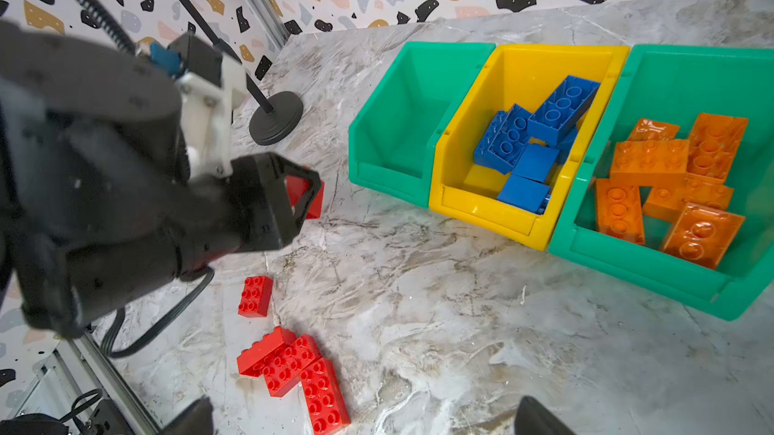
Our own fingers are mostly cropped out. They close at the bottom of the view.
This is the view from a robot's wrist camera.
How far ahead of the fingertips is the yellow bin @ (525, 69), measured along the gripper's pointing direction in centimeters?
31.3
The green bin @ (678, 83): offset from the fingertips, in the hand frame in centimeters?
right by 26.9, up by 8.3, forward by 23.4
Which way should I jog the tool to line it up with the yellow bin @ (525, 69), left or right?
right
